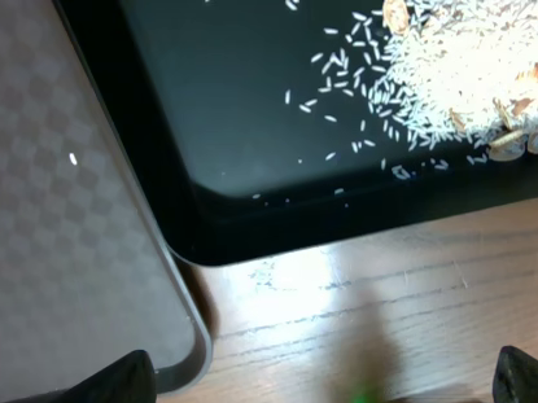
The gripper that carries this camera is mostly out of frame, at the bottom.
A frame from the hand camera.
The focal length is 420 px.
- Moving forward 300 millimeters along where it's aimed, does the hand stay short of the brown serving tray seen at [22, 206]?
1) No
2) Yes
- 1)
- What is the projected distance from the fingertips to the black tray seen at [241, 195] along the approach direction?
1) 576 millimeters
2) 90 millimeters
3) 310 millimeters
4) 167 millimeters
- 4)
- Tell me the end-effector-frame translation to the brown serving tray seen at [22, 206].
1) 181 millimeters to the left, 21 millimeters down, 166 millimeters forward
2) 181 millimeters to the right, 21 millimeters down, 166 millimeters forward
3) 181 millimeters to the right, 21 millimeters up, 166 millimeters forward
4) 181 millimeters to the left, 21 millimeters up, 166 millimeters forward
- 1)
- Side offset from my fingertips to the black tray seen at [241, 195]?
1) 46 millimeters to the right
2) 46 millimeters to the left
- 2)
